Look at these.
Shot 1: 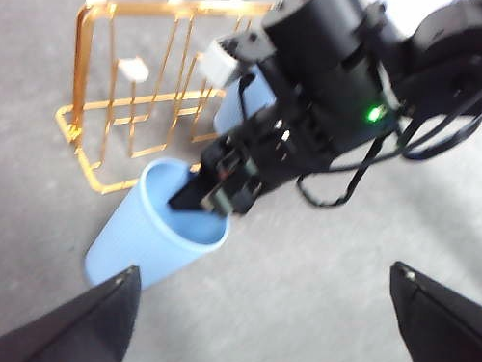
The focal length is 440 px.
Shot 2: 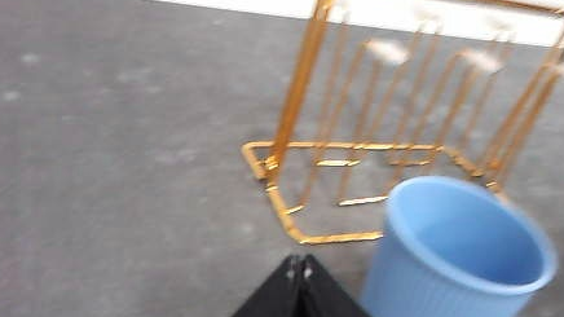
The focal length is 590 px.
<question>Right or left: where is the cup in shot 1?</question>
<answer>left</answer>
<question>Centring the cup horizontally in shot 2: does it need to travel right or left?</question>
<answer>left</answer>
